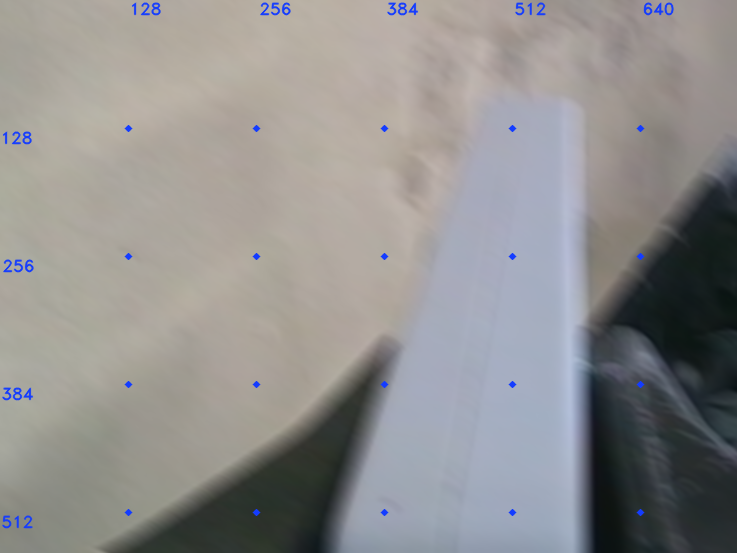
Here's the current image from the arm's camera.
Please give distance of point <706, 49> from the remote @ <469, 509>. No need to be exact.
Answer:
~53 centimeters
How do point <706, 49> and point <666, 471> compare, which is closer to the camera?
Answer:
Point <666, 471>
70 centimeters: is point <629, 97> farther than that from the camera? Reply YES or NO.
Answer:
NO
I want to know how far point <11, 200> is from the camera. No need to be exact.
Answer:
~26 centimeters
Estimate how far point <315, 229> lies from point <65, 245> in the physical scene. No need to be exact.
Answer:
~8 centimeters
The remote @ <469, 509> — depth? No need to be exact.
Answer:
~9 centimeters
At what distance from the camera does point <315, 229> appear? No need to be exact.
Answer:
~33 centimeters
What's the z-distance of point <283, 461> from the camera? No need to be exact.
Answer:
~10 centimeters
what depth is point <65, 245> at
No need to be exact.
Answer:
~27 centimeters
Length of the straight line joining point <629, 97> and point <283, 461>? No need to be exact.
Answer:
~43 centimeters
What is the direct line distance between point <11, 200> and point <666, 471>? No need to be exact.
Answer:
~19 centimeters
